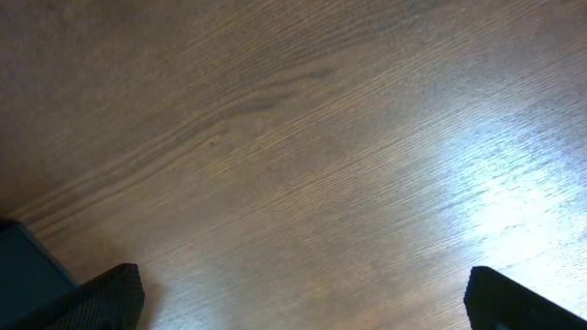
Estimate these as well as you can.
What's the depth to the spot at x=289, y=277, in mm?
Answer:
326 millimeters
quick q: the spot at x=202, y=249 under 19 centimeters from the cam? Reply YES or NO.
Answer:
NO
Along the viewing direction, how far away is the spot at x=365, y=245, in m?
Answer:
0.310 meters
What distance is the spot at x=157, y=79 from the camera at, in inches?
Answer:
10.6 inches
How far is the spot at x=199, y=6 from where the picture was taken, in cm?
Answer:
24.9 centimeters
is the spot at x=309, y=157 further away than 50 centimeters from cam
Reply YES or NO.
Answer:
NO
